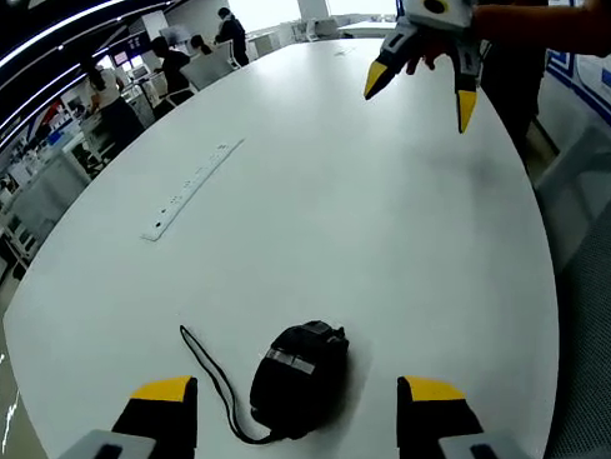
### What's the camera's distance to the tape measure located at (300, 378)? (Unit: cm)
approx. 14.1 cm

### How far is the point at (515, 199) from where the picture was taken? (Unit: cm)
approx. 30.5 cm

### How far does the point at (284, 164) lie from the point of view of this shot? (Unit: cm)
approx. 44.9 cm

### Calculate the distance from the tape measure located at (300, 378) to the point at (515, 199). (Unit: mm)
approx. 386 mm

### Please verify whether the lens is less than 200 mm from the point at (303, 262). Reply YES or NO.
NO

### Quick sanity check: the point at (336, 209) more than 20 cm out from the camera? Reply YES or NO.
YES

